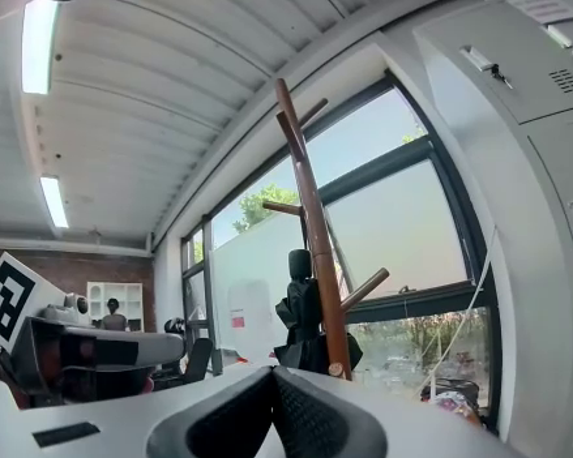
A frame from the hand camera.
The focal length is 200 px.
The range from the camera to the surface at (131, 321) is two hundred sixty-five centimetres.
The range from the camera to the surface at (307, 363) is twenty-four centimetres.
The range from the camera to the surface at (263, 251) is one hundred seventy-eight centimetres.
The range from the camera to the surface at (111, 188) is two hundred twelve centimetres.
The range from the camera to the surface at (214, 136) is one hundred ninety-five centimetres.
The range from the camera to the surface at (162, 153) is one hundred ninety-five centimetres.
